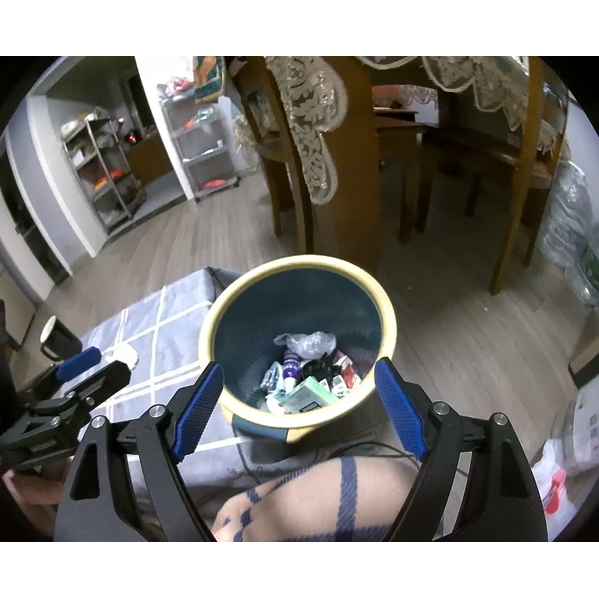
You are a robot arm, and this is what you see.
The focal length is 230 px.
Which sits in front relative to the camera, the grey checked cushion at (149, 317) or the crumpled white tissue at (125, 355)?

The crumpled white tissue.

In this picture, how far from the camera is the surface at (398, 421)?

8.4cm.

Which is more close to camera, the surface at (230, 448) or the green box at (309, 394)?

The surface at (230, 448).

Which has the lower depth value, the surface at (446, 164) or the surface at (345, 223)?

The surface at (345, 223).

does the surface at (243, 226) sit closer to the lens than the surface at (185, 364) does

No.

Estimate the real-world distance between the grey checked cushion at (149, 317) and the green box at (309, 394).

35.2cm.

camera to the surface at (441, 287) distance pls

59.9cm.

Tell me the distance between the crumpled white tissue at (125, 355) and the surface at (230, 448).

28.6cm.

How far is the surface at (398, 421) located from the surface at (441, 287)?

64.7cm.

